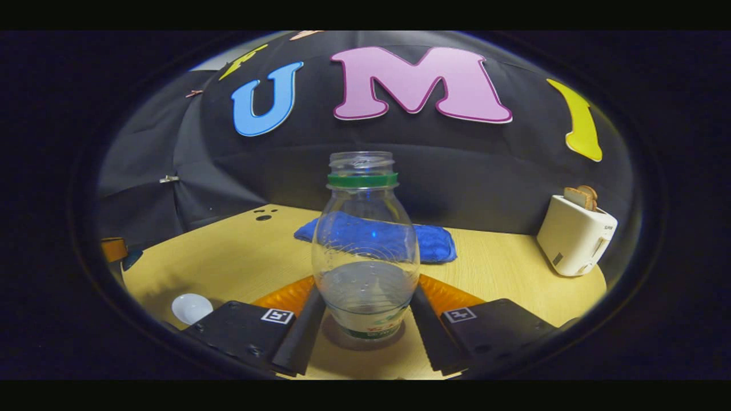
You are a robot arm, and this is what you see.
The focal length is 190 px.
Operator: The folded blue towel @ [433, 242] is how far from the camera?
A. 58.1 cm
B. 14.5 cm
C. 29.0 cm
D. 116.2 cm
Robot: C
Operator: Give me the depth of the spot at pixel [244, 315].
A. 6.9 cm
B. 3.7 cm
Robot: A
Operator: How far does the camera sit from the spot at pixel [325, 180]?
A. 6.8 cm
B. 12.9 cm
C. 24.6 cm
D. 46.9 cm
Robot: D
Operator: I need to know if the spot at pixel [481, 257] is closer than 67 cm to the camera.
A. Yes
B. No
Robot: A
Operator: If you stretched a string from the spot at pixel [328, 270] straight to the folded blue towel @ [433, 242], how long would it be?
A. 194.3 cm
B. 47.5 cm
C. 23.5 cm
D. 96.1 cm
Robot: C
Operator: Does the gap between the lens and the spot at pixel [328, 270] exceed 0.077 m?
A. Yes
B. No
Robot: A
